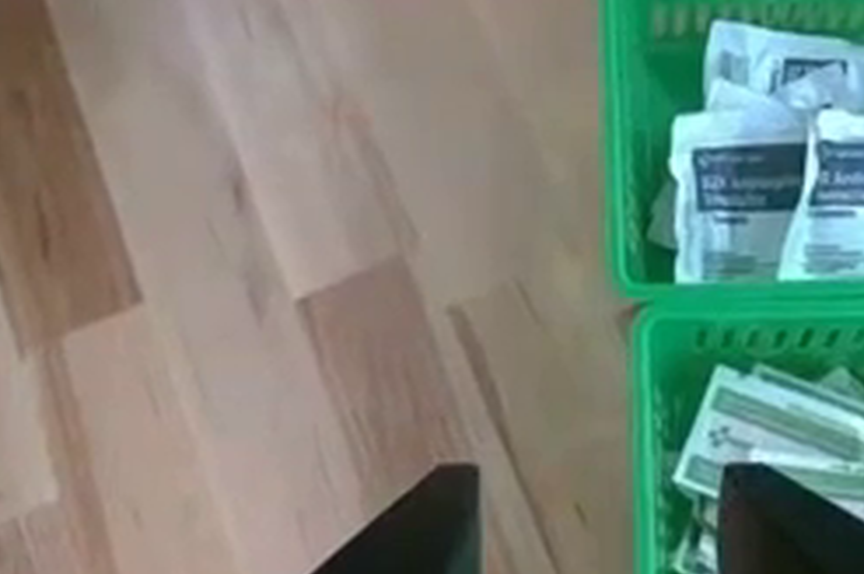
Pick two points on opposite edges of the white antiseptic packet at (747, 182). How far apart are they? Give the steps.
Actual size ≈ 3.8 cm
Edge pixels: (676, 182), (802, 182)
Apparent size = 802 − 676 = 126 px
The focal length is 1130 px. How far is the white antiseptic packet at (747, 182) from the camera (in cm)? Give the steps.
Distance = focal length × actual size / apparent size = 1130 × 3.8 / 126 = 34.1 cm
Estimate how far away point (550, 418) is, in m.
0.345
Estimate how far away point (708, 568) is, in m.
0.305
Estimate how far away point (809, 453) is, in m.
0.299
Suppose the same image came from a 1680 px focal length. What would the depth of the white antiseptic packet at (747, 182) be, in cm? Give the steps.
Distance = focal length × actual size / apparent size = 1680 × 3.8 / 126 = 50.7 cm
